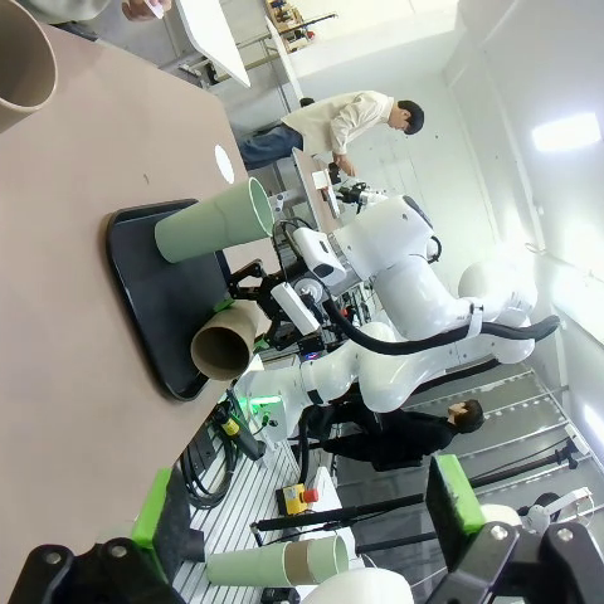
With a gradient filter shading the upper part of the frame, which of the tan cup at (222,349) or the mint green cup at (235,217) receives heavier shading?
the mint green cup
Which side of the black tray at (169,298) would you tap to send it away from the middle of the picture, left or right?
right
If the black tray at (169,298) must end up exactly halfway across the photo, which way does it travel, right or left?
right
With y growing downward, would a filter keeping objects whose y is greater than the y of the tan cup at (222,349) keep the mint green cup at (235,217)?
no
